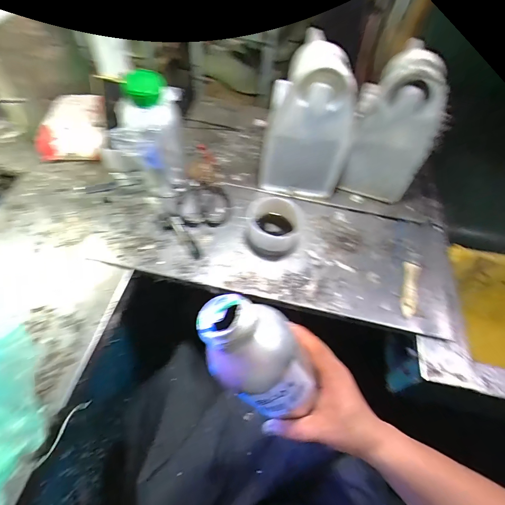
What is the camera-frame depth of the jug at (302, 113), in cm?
56.1
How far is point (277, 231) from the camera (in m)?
0.521
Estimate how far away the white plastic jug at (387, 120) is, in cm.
56.6
